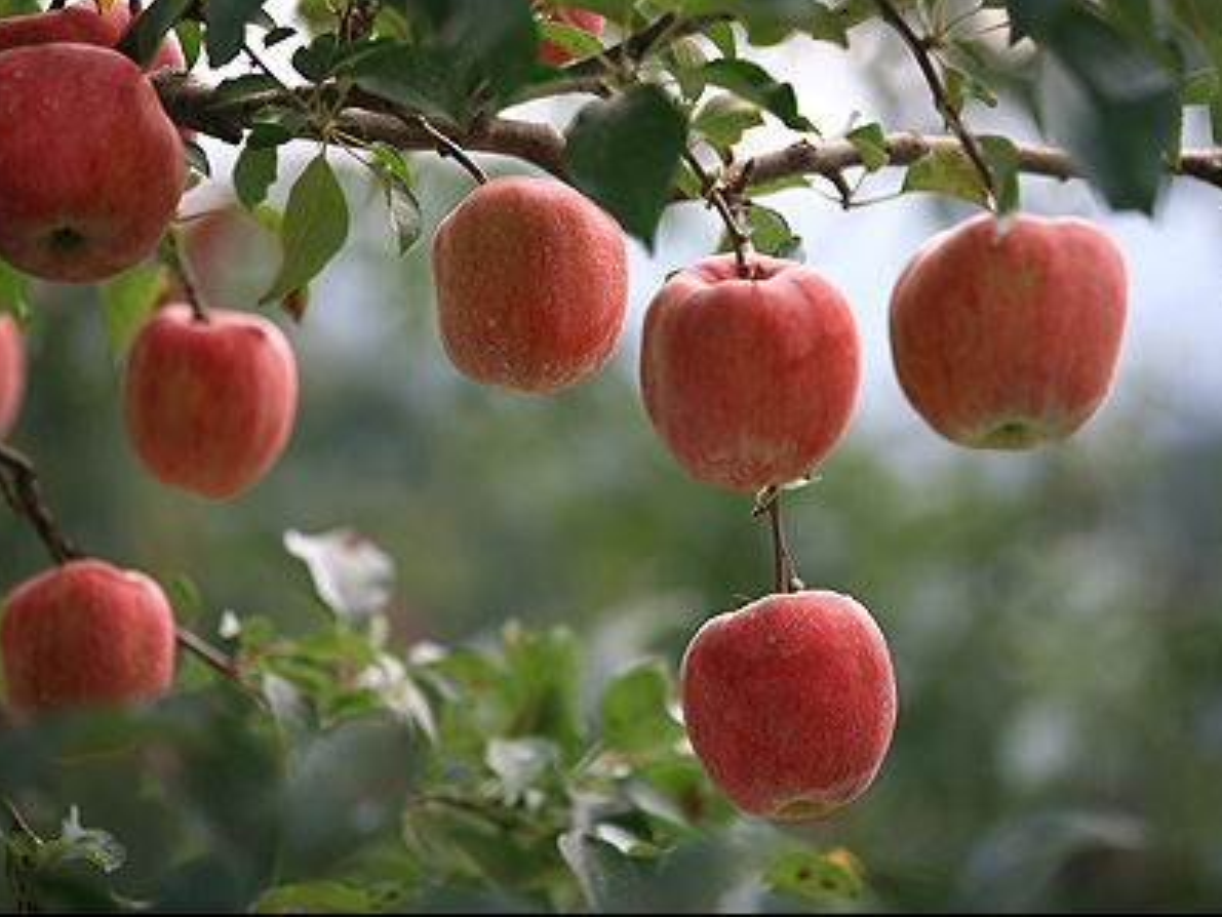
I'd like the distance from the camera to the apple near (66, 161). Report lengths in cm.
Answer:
The camera is 80 cm from the apple near (66, 161).
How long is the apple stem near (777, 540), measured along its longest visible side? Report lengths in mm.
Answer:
Probably 42 mm.
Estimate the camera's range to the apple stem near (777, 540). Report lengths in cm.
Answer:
Roughly 91 cm from the viewpoint.
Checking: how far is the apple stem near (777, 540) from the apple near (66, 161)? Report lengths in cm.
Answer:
My estimate is 30 cm.
